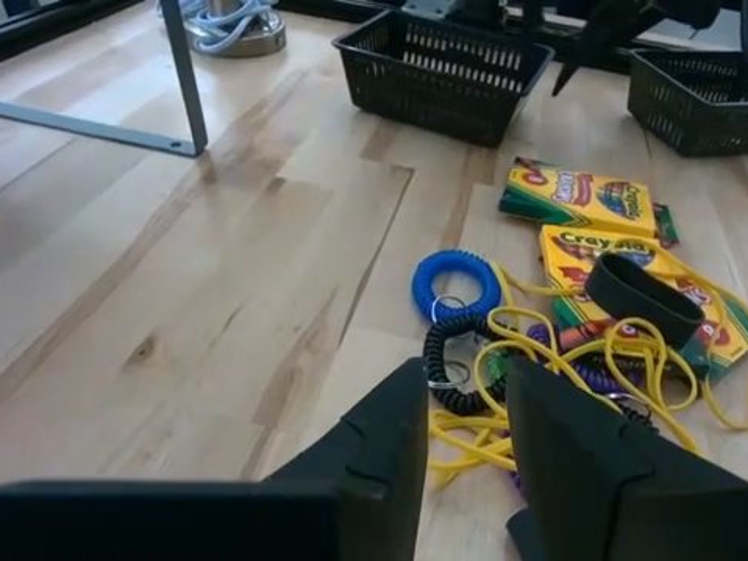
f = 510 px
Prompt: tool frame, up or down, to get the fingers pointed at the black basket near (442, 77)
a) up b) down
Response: a

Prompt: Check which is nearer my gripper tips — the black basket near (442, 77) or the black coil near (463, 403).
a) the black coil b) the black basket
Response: a

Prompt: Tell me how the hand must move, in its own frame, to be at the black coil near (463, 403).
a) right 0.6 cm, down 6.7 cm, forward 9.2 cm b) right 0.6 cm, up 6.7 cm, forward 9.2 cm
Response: a

